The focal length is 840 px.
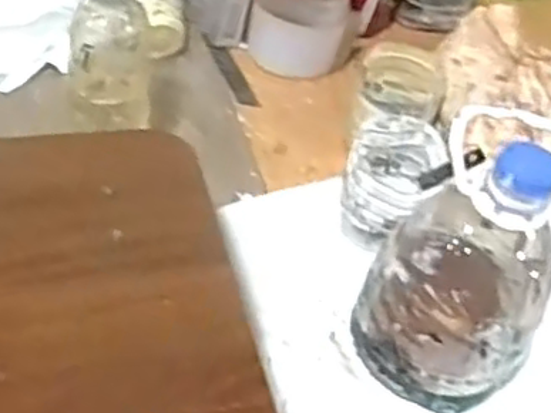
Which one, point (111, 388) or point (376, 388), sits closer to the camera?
point (111, 388)

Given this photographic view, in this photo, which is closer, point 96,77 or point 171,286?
point 171,286

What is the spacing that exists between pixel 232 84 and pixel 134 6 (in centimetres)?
18.8

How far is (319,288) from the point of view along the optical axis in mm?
568

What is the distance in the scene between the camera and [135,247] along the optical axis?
0.432m

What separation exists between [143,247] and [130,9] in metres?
0.168

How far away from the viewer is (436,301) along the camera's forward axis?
466 millimetres

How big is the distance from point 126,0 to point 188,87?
179 mm

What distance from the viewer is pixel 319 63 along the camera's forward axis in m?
0.707

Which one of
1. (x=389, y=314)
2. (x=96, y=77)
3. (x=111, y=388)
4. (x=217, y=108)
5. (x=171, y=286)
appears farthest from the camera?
(x=217, y=108)

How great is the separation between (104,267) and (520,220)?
21.2 centimetres

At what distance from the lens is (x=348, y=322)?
553 millimetres

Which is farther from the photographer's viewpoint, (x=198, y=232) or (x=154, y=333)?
(x=198, y=232)

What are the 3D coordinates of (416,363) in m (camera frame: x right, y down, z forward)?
(0.080, 0.090, 0.500)

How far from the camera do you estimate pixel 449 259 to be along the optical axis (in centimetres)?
46.4

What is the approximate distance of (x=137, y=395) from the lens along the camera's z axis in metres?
0.372

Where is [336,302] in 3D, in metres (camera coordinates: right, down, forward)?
(0.039, 0.063, 0.563)

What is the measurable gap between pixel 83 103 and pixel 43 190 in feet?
0.427

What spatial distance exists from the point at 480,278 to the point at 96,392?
21.7 cm

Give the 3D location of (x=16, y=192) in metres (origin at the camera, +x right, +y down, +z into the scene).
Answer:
(-0.136, -0.007, 0.434)

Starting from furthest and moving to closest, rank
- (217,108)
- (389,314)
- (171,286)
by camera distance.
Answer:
1. (217,108)
2. (389,314)
3. (171,286)

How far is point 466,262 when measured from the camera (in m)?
0.466

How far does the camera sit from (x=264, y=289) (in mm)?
563
